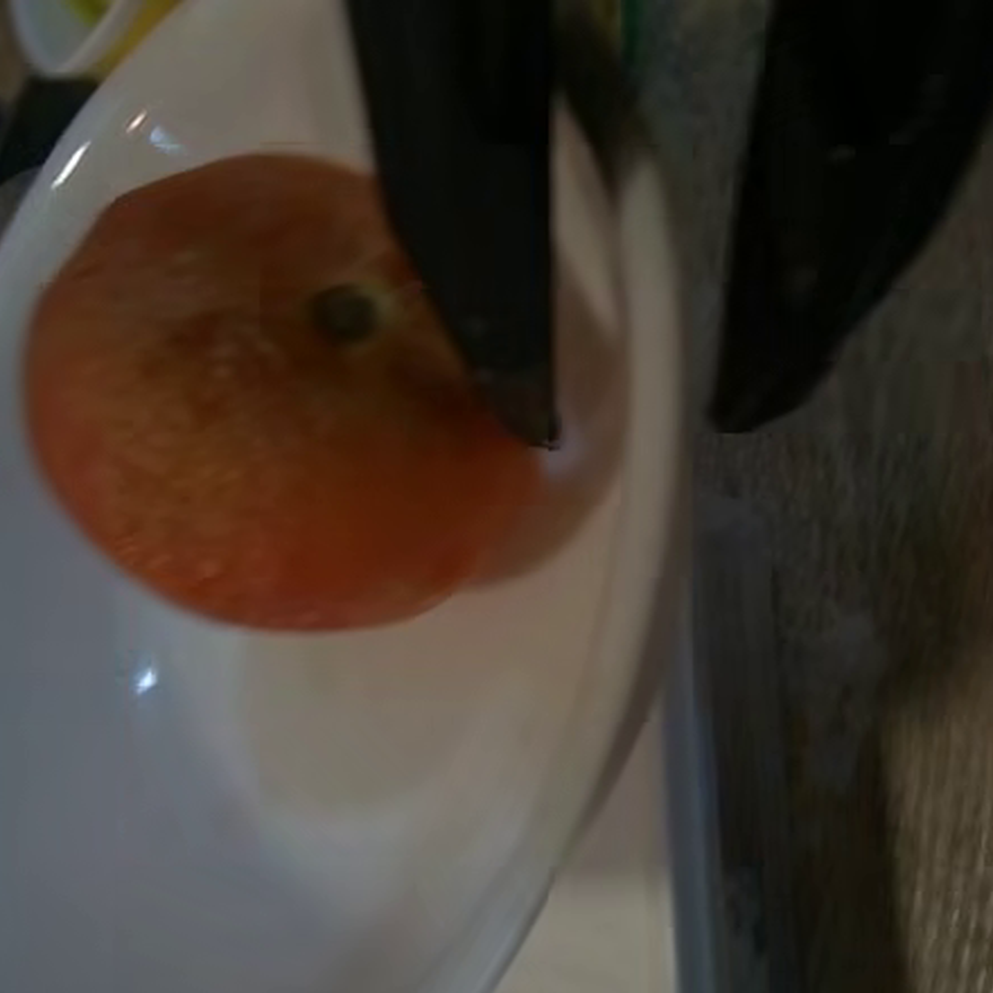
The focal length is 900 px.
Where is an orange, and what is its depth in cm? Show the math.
Position in the image: (244, 427)
Edge pixels: (125, 194), (382, 621)
Size in pixels = √((382 − 125)² + (621 − 194)²) = 498 px
Actual size ≈ 5.8 cm
Distance = focal length × actual size / size in pixels = 900 × 5.8 / 498 = 10.5 cm
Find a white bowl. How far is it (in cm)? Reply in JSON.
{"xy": [278, 791], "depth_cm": 16.1}
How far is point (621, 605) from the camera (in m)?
0.083
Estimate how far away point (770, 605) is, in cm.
18.7
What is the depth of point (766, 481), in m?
0.188
